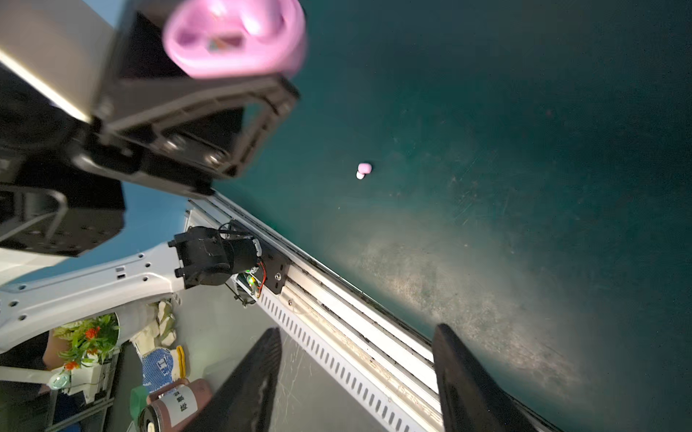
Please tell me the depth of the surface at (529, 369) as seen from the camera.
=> I'd say 27 cm.
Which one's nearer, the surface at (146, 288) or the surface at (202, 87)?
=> the surface at (202, 87)
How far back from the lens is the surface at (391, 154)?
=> The surface at (391, 154) sits about 36 cm away.
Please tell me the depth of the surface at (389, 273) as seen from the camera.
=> 36 cm.
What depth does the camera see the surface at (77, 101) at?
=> I'd estimate 10 cm.
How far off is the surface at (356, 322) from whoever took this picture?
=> 39 cm from the camera.
